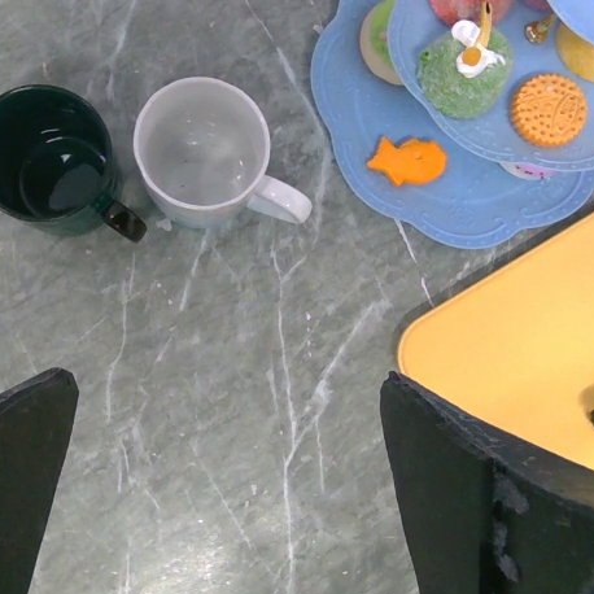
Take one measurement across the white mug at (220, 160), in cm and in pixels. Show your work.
Actual size ≈ 8.8 cm
Edges: (151, 198), (269, 134)
Size in pixels = sqrt((269 - 151)^2 + (198 - 134)^2) = 134 px
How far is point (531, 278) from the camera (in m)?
0.472
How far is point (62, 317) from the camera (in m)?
0.436
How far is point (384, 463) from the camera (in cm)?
45.8
